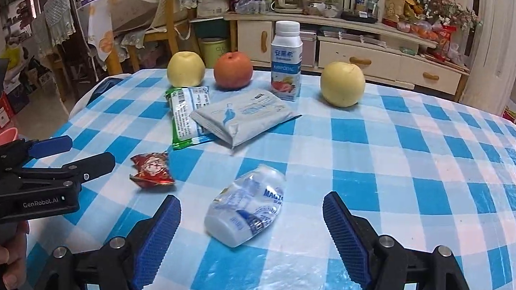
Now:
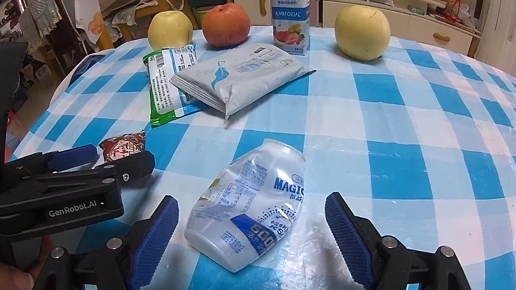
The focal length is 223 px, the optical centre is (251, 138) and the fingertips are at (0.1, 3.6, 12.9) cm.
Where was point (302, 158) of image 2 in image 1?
[284, 179]
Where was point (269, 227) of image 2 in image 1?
[259, 218]
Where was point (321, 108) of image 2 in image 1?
[302, 145]
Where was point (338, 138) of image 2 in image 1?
[312, 166]
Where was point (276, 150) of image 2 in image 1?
[267, 172]
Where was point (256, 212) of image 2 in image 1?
[251, 209]
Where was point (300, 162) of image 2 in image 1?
[282, 181]
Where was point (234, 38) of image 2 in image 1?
[239, 82]
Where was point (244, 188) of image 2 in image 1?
[244, 195]
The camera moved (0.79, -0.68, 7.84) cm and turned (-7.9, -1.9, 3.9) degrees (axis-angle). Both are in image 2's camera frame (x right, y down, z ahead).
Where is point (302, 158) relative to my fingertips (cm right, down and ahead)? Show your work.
Match in image 1: (284, 179)
Lens distortion: small
With the camera's turn undone = (284, 179) rotated by (7.9, 1.9, -3.9) degrees = (293, 145)
Disparity in y = 145 - 158 = -13 px
Pixels from centre = 145 - 138 = 7 px
Depth = (focal length * move down - pixels from centre * move ahead) / disparity = (223 * (-0.68) - 7 * 7.84) / (-13) = (-151.64 - 54.88) / (-13) = -206.52 / (-13) = 15.9 cm
Right of the camera ≈ 3.8 cm
Down from the camera ≈ 1.4 cm
From the fingertips = (right, down, depth) - fingertips = (3.8, 1.4, 15.9) - (0.1, 3.6, 12.9) = (3.7, -2.2, 3.0) cm
Between the fingers? no
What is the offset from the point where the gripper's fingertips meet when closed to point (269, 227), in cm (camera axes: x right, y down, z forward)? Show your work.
Match in image 1: (259, 218)
Lens distortion: small
With the camera's turn undone = (259, 218) rotated by (7.9, 1.9, -3.9) degrees = (270, 184)
Disparity in y = 184 - 227 = -43 px
Pixels from centre = 184 - 138 = 46 px
Depth = (focal length * move down - pixels from centre * move ahead) / disparity = (223 * (-0.68) - 46 * 7.84) / (-43) = (-151.64 - 360.64) / (-43) = -512.28 / (-43) = 11.9 cm
Right of the camera ≈ 1.0 cm
Down from the camera ≈ 5.0 cm
From the fingertips = (right, down, depth) - fingertips = (1.0, 5.0, 11.9) - (0.1, 3.6, 12.9) = (0.9, 1.4, -1.0) cm
Between the fingers? maybe
